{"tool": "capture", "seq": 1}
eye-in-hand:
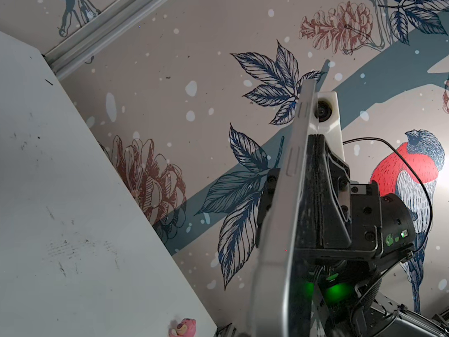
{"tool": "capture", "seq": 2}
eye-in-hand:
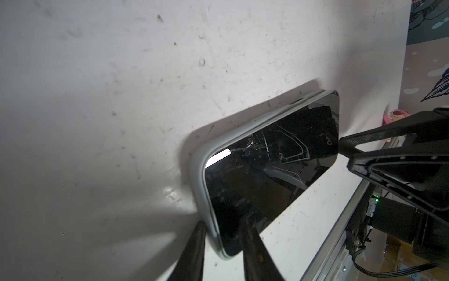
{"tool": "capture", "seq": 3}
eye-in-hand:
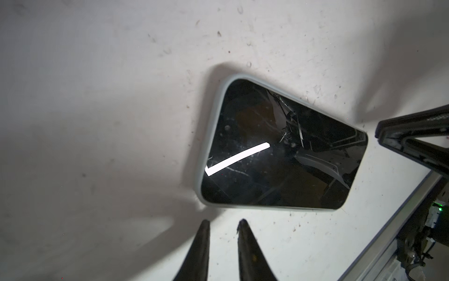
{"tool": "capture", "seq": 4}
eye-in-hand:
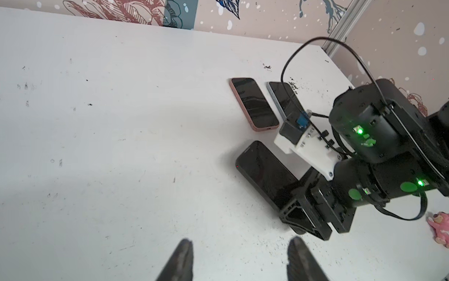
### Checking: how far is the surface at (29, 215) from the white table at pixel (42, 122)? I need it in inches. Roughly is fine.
5 inches.

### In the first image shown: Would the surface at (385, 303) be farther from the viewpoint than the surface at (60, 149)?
No.

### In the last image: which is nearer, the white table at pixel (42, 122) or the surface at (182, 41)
The white table at pixel (42, 122).

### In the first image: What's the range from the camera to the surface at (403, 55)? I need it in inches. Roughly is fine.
23 inches.

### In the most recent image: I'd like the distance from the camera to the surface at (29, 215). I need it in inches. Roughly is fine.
13 inches.

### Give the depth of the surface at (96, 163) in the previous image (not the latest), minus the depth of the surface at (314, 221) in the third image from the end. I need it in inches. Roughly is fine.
-5 inches.

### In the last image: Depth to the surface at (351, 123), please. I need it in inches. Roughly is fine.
9 inches.

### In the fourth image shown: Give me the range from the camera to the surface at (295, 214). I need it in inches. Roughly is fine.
15 inches.

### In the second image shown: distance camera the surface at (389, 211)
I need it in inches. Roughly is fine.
12 inches.

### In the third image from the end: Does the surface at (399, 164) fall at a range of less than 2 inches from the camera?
No.

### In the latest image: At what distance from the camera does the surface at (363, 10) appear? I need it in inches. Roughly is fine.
31 inches.

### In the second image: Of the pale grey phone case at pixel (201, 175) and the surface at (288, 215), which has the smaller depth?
The pale grey phone case at pixel (201, 175).

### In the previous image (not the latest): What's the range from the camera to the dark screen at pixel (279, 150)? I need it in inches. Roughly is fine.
4 inches.

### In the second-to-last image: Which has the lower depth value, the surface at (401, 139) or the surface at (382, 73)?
The surface at (401, 139).

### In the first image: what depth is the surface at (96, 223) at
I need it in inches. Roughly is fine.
21 inches.

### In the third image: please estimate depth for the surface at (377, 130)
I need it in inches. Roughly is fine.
6 inches.

